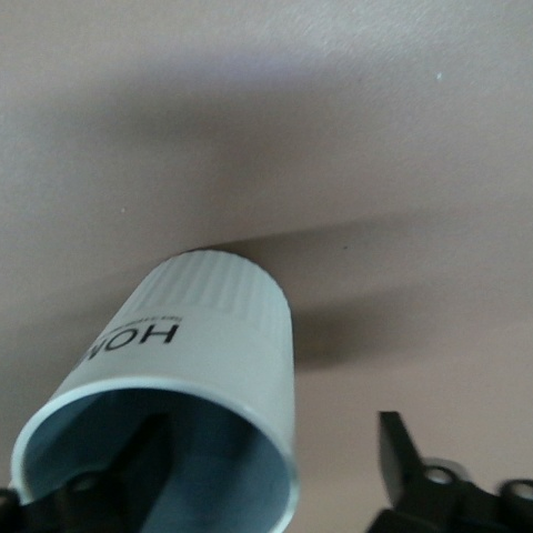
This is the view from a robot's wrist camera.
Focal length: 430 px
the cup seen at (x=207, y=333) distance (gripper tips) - 51 mm
